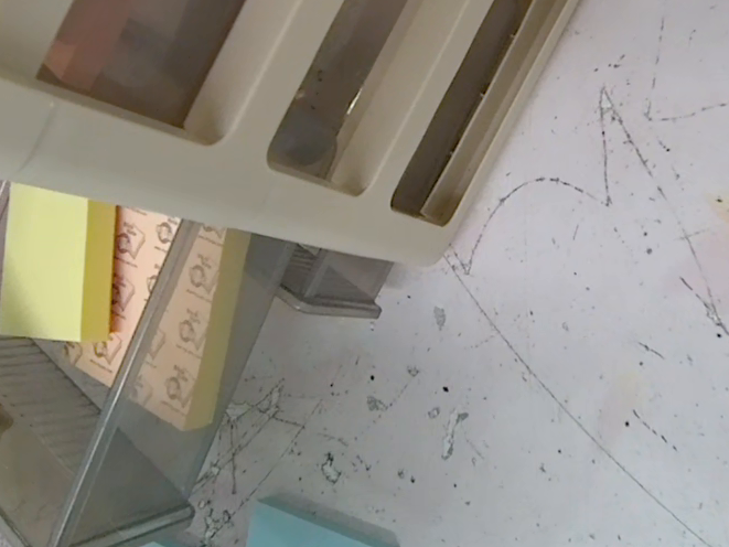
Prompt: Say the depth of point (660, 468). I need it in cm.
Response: 29.4

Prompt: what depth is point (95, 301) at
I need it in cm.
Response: 30.6

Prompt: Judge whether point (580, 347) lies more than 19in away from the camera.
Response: no

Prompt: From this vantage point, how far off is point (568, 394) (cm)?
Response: 31.5

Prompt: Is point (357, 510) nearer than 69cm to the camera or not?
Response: yes

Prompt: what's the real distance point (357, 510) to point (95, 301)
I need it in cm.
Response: 14.9

